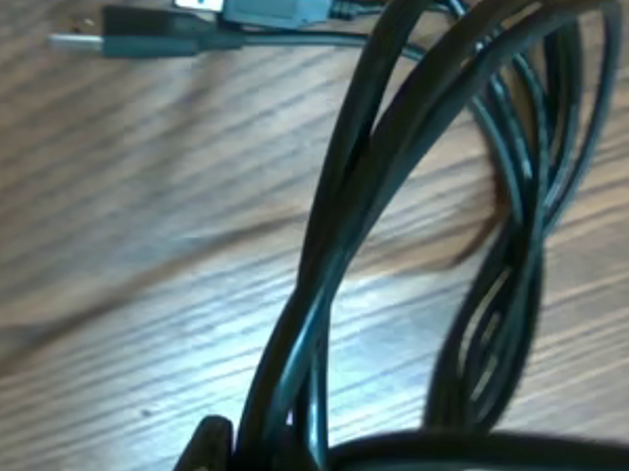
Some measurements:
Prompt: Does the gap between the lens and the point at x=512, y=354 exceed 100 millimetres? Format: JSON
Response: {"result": true}

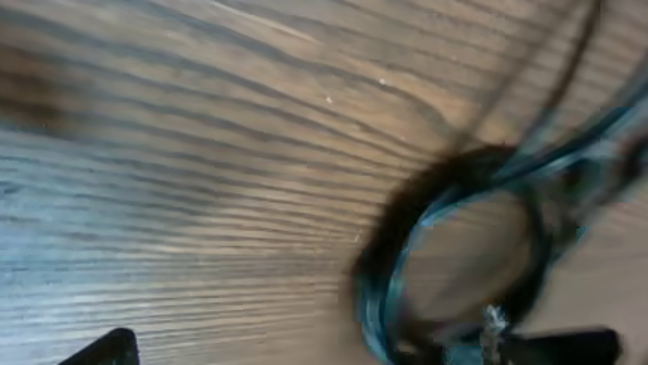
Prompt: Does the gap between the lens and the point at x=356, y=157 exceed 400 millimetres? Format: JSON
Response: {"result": false}

